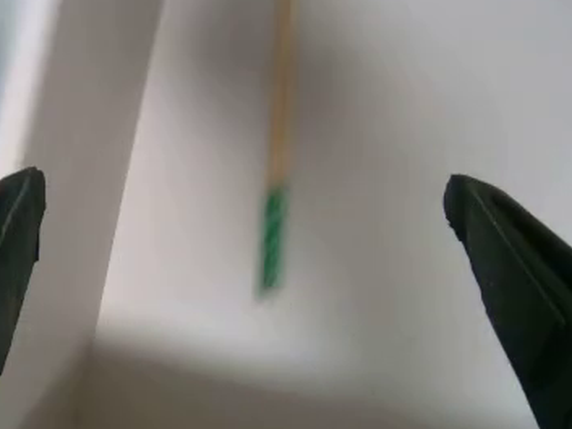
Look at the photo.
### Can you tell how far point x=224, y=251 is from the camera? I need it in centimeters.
Around 37.1 cm.

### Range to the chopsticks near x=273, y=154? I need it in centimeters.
Around 36.8 cm.

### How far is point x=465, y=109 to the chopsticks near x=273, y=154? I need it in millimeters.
Around 125 mm.

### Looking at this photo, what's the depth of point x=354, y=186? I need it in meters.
Around 0.363 m.

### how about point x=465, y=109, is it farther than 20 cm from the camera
Yes.

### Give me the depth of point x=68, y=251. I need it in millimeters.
Around 307 mm.

